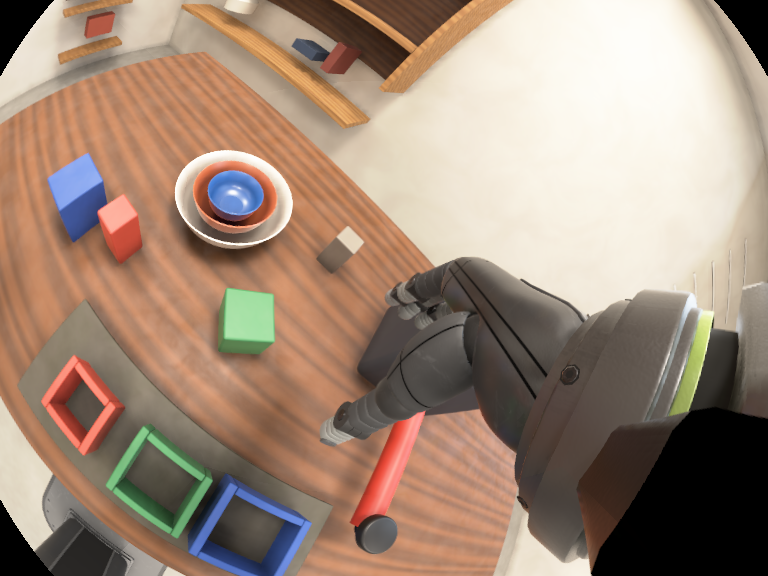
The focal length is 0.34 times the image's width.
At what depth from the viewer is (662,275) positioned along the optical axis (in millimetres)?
1095

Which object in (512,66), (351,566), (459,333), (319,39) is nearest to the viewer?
(459,333)

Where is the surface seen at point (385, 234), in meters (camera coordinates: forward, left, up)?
(0.607, -0.003, 0.125)

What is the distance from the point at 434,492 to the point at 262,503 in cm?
34.5

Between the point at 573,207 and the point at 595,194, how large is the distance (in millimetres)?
164

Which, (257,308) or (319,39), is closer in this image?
(257,308)

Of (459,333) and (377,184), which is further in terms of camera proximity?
(377,184)

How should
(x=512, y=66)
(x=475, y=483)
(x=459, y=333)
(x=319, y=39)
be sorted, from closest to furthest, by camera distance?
(x=459, y=333), (x=475, y=483), (x=512, y=66), (x=319, y=39)

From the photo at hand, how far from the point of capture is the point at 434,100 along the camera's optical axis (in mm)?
1150

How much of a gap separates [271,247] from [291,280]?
6.5cm

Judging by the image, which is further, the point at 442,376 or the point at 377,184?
the point at 377,184

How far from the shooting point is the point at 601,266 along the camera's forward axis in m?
1.31

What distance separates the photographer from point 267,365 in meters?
0.32

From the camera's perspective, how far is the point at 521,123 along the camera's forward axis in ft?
3.46

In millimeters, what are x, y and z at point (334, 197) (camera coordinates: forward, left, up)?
(546, 108, 197)

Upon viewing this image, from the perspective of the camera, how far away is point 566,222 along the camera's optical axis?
4.173 feet

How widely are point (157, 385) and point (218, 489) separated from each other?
13.9 cm

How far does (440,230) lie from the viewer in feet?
5.44

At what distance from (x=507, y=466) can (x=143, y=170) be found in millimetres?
1048

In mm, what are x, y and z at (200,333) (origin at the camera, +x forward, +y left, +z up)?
(279, 235, -58)

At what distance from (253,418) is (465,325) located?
0.32 metres

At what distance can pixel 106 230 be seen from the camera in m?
0.18

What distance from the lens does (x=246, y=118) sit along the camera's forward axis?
0.47m
